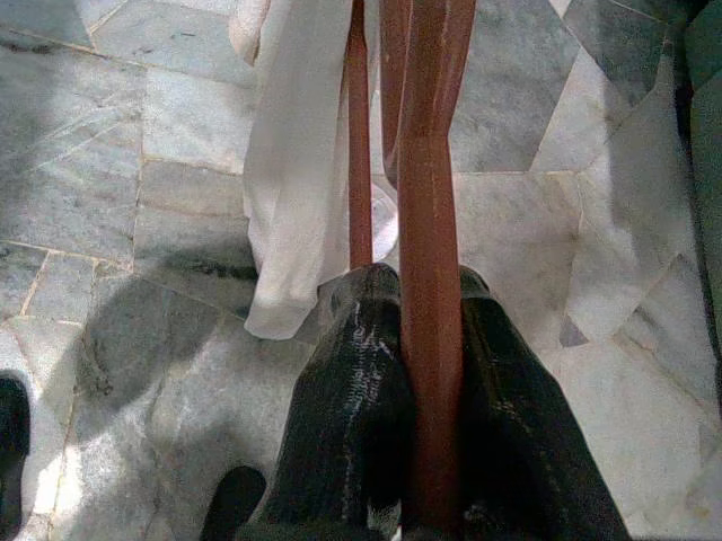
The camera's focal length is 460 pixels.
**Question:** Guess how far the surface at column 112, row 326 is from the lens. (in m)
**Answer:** About 0.608 m from the camera.

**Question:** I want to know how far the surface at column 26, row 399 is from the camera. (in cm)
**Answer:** It's about 56.8 cm away.

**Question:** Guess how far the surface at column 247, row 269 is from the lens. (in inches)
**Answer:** 26.2 in or so.

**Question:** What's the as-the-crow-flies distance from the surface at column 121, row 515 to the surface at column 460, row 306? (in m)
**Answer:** roughly 0.660 m

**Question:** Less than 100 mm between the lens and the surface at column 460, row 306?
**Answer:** Yes

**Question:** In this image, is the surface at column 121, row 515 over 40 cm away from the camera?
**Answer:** Yes

